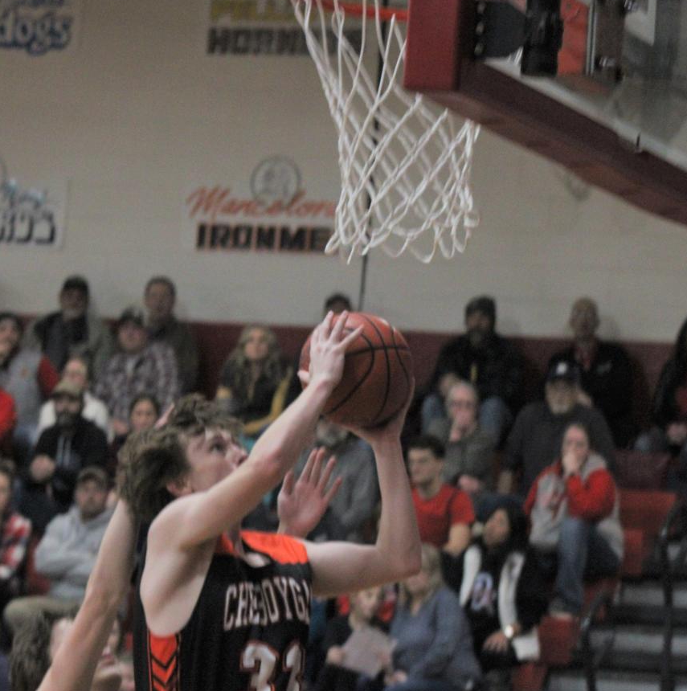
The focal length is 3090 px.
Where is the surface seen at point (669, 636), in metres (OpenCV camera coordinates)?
(1.75, 1.56, 16.56)

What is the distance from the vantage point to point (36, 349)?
22055 millimetres

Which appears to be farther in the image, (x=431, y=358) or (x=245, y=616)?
(x=431, y=358)

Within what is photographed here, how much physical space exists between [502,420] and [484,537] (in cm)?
337

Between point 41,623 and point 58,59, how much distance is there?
1696 cm

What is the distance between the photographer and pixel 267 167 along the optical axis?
23709 mm

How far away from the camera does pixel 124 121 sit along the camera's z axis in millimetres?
24301

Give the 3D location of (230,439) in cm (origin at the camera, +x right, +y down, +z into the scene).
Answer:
(-25, 21, 688)

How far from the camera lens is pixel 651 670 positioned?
16.8 m

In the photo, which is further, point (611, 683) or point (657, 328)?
point (657, 328)

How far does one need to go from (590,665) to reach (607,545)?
1.26m

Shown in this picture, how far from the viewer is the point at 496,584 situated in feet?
52.0

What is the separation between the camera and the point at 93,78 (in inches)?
965

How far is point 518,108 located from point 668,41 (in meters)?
1.49

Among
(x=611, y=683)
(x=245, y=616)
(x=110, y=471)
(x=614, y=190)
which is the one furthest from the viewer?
(x=110, y=471)

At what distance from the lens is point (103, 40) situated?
80.6 ft

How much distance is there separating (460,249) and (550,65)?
1.87 meters

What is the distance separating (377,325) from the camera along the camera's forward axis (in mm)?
6934

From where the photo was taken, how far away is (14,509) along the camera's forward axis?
18191 millimetres

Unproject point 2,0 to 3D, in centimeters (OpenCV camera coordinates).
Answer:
(-277, -281, 2516)

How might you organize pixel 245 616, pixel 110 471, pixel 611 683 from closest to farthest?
pixel 245 616 → pixel 611 683 → pixel 110 471

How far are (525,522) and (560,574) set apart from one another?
0.42 meters

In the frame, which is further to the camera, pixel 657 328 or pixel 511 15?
pixel 657 328
